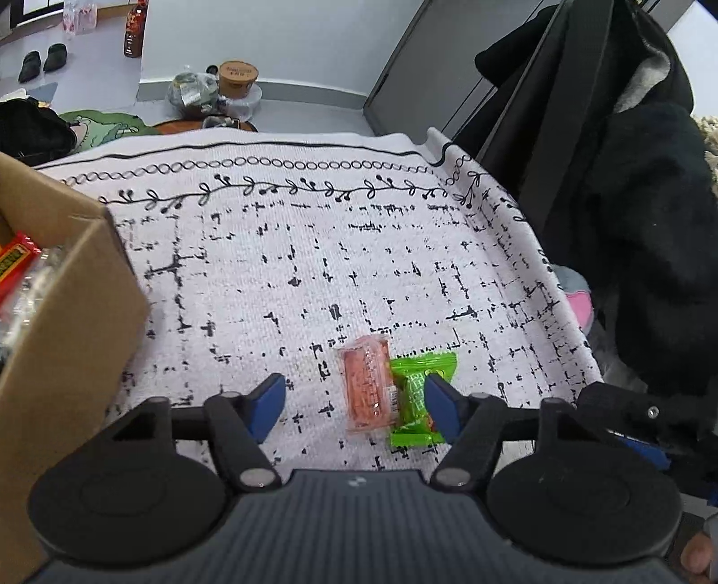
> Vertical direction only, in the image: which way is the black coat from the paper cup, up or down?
Down
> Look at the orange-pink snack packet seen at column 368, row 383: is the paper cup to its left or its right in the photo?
Left
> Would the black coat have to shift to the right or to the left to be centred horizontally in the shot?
Left
